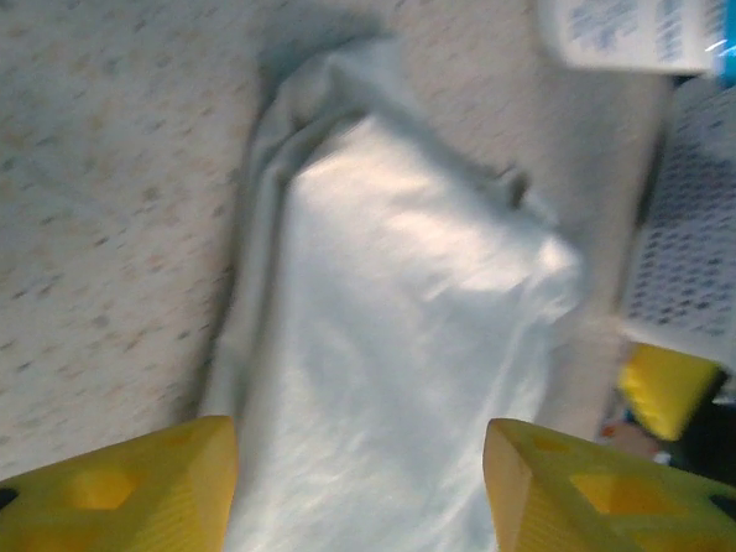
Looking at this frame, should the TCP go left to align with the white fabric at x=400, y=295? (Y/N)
N
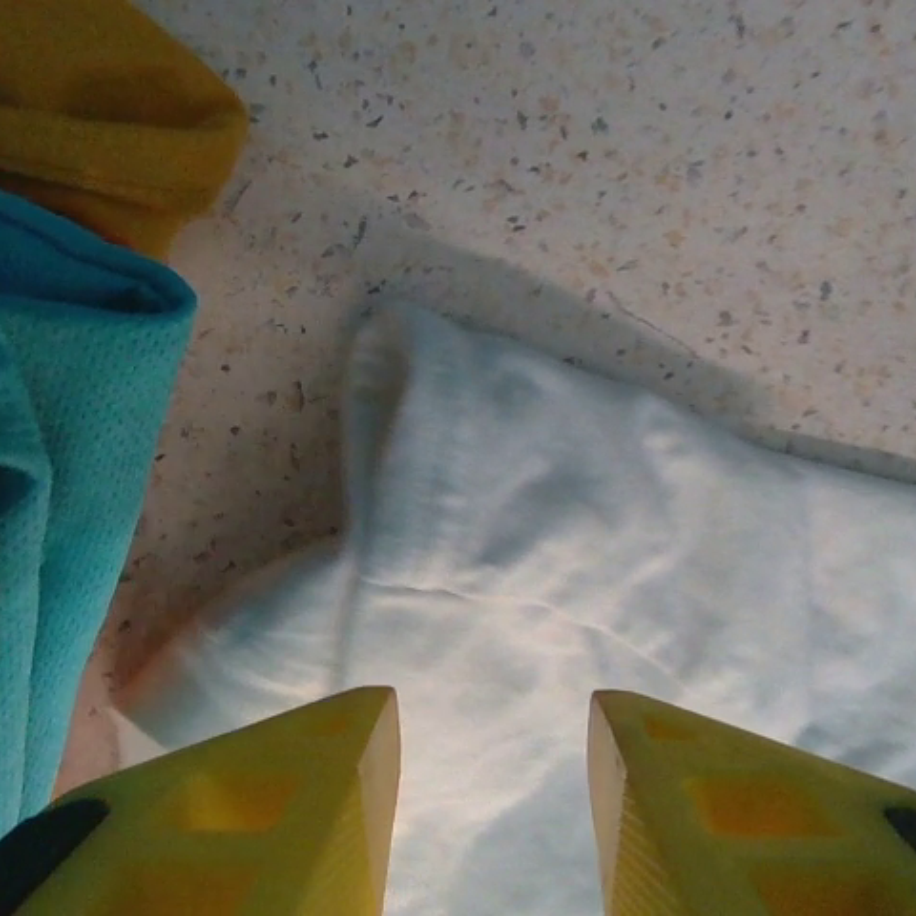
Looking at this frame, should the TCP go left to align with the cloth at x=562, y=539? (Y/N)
N
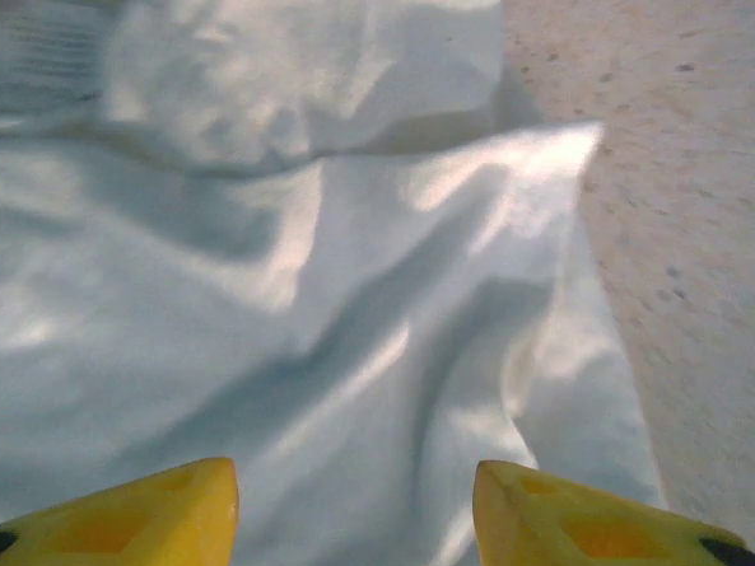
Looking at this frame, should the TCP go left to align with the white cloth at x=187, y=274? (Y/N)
Y
